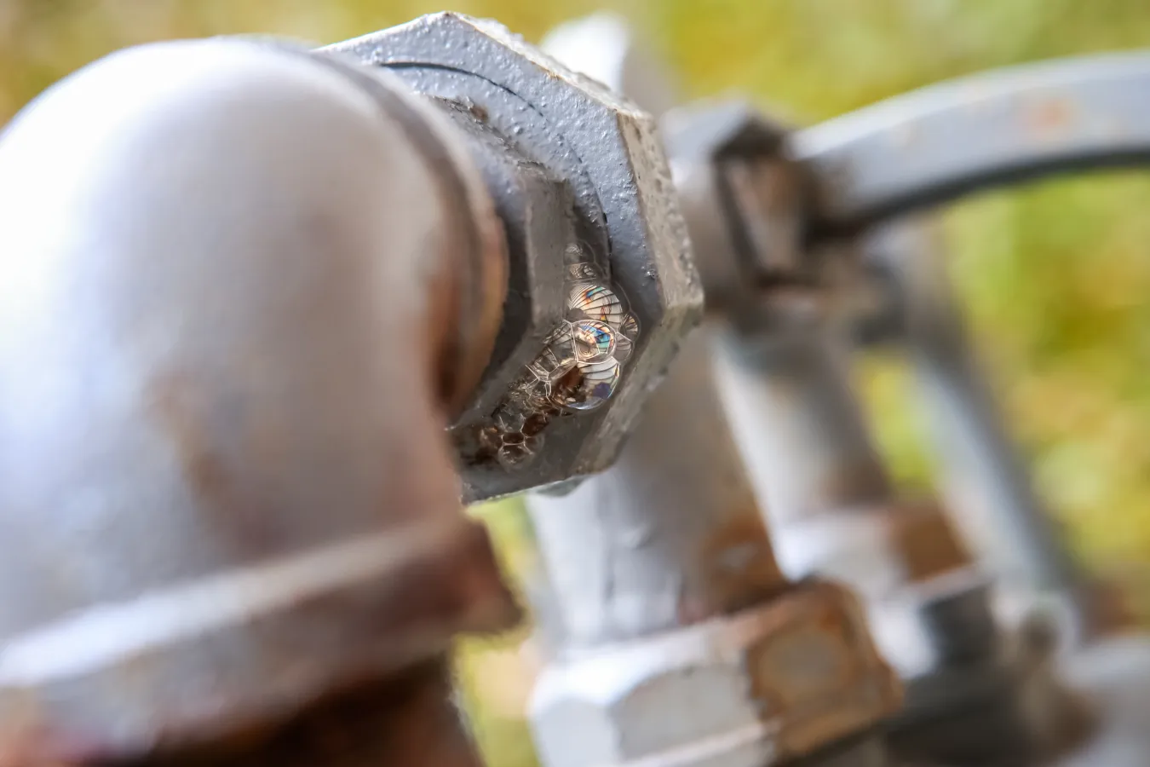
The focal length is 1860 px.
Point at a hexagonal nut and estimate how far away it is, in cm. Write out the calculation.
Pixel: (598, 224)
Endpoints: (498, 25), (612, 459)
Span in the image = √((612 − 498)² + (459 − 25)²) = 449 px
Real span ≈ 4.4 cm
Distance from the camera = focal length × real span / span in the image = 1860 × 4.4 / 449 = 18.2 cm
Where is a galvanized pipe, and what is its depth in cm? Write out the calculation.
Pixel: (975, 433)
Endpoints: (882, 229), (1083, 636)
Span in the image = √((1083 − 882)² + (636 − 229)²) = 454 px
Real span ≈ 8.8 cm
Distance from the camera = focal length × real span / span in the image = 1860 × 8.8 / 454 = 36.1 cm
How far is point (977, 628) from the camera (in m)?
0.28
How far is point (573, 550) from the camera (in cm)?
22.1
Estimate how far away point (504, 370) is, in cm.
17.1
